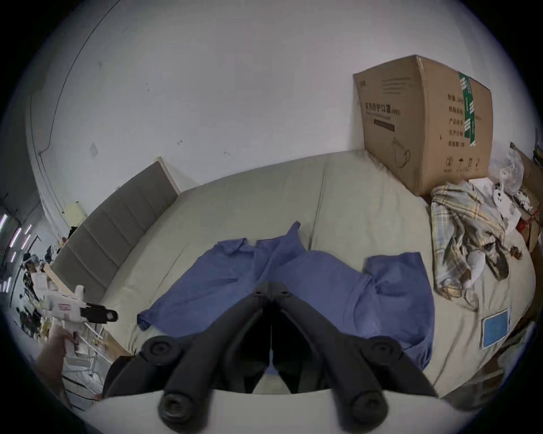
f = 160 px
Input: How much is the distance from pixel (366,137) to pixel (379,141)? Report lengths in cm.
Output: 19.6 centimeters.
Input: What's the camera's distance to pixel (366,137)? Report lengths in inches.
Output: 32.0 inches.
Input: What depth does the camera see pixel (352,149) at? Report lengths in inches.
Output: 36.5 inches.
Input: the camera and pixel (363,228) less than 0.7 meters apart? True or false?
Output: True.
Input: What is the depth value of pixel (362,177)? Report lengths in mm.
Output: 622 millimeters.
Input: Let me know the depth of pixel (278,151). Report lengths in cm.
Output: 101.5 centimeters.
